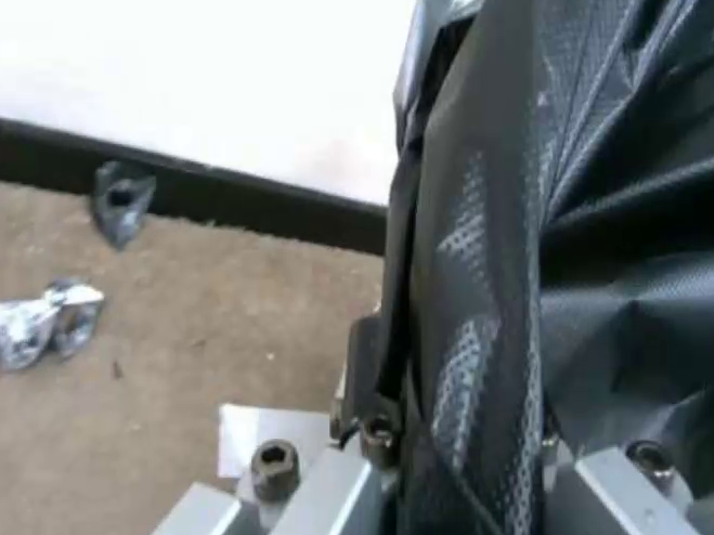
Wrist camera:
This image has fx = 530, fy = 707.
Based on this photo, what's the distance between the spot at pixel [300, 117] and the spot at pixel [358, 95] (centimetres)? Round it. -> 6 centimetres
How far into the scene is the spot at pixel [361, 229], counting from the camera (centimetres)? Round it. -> 60 centimetres
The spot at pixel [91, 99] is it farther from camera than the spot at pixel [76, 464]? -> yes
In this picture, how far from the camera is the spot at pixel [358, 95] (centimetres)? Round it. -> 49 centimetres
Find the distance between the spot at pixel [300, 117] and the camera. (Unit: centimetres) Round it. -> 51 centimetres
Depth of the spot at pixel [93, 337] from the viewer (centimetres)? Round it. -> 47 centimetres
